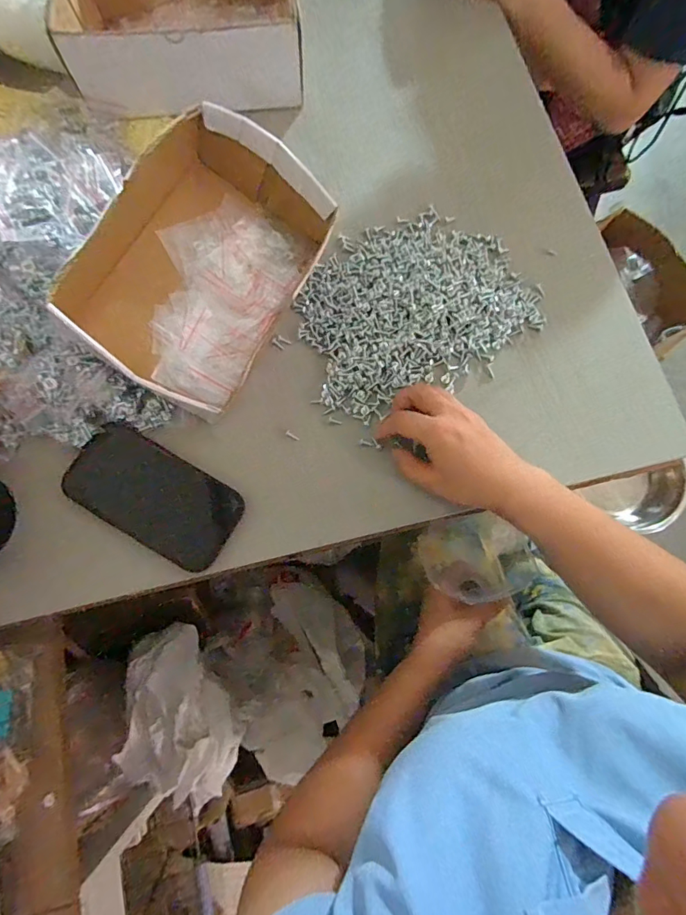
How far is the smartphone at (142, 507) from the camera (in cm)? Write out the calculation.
Edges: (79, 451), (227, 541)
Physical span across the line of sight ≈ 16.0 cm
Apparent span = √((227 − 79)² + (541 − 451)²) = 173 px
Focal length ≈ 450 px
Distance = focal length × physical span / apparent span = 450 × 16.0 / 173 = 41.6 cm
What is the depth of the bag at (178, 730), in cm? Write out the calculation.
Edges: (190, 624), (165, 796)
Physical span across the line of sight ≈ 26.1 cm
Apparent span = √((190 − 165)² + (796 − 624)²) = 174 px
Distance = focal length × physical span / apparent span = 450 × 26.1 / 174 = 67.5 cm
